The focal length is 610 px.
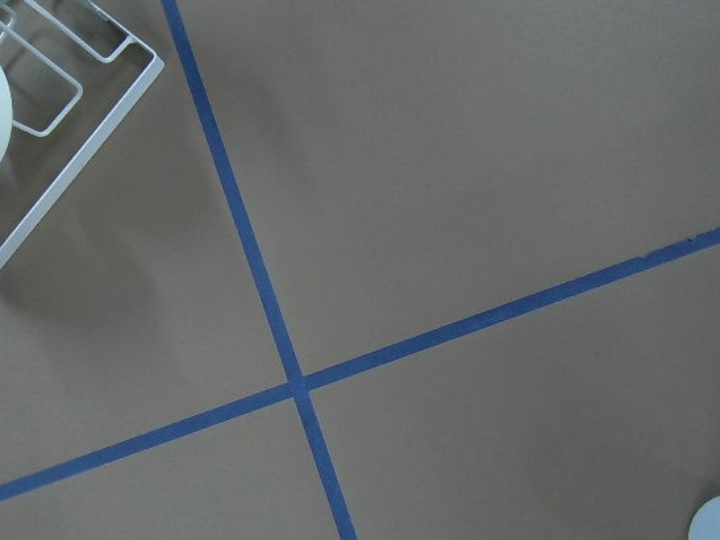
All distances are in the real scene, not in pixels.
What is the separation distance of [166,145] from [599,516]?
1.213ft

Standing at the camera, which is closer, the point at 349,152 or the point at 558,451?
the point at 558,451

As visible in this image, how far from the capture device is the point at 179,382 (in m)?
0.402

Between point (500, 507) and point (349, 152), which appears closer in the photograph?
point (500, 507)

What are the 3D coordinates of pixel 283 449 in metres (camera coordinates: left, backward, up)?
(0.049, -0.391, -0.116)

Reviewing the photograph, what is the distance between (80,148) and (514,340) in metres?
0.319

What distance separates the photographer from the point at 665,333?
0.379 meters

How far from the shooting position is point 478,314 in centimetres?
39.1

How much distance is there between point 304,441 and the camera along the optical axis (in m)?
0.391

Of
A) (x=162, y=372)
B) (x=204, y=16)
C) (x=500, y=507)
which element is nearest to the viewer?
(x=500, y=507)

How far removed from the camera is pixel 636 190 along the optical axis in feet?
1.287

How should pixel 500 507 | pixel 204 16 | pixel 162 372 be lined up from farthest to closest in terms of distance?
pixel 204 16 → pixel 162 372 → pixel 500 507

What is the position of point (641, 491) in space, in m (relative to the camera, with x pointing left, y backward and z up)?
(-0.173, -0.369, -0.136)

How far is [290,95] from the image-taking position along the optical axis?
1.376 ft

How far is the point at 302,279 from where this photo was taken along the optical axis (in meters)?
0.403

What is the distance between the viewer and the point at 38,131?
42.9cm

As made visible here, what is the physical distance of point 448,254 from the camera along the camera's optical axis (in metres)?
0.397

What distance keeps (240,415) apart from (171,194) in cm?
15.5

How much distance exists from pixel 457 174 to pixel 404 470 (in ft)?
0.636

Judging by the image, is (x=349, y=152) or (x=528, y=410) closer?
(x=528, y=410)

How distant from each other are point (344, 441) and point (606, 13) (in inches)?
12.97

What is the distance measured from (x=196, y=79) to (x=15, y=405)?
25.1 cm

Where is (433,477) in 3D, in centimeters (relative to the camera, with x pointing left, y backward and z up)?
(-4.6, -38.1, -13.1)
